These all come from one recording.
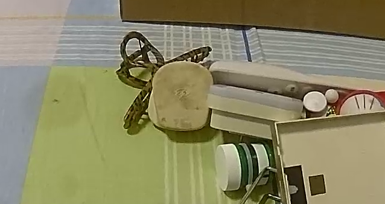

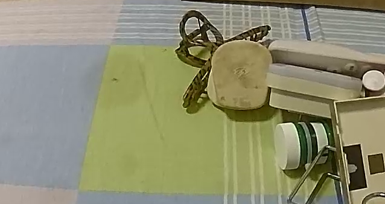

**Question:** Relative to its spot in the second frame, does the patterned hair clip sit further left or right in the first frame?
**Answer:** left

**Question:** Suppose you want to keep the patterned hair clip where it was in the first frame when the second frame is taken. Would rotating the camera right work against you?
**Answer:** no

